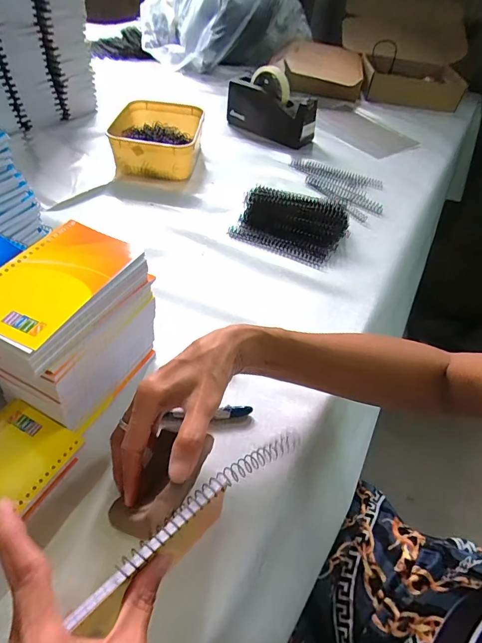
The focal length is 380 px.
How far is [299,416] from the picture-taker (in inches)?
15.73

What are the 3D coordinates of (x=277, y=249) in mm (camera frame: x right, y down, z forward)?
(56, -112, 594)

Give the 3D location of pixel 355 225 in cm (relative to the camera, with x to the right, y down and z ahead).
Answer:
(19.7, -16.4, 66.1)

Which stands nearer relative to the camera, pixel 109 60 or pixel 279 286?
pixel 279 286

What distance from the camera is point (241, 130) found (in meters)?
0.901

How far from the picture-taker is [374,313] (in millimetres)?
532

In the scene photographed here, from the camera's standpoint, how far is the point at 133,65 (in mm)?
1182

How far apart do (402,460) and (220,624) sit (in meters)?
1.216

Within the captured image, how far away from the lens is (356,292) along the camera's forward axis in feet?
1.790

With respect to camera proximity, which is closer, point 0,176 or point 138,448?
point 138,448

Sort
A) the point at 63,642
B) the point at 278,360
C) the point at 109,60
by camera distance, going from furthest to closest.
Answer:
the point at 109,60
the point at 278,360
the point at 63,642

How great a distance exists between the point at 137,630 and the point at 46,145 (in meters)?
0.843

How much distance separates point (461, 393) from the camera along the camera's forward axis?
0.337 metres

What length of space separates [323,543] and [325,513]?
2.8 cm

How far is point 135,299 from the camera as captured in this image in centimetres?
35.2

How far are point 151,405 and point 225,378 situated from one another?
0.060 m

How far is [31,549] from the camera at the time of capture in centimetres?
20.6

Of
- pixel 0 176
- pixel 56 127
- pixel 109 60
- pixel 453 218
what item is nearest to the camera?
pixel 0 176

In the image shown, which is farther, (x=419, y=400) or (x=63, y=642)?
(x=419, y=400)

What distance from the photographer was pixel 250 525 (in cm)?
31.3

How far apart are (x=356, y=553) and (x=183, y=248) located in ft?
1.490

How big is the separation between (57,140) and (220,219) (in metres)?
0.412

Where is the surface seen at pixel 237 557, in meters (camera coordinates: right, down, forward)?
(-0.003, 0.184, 0.300)
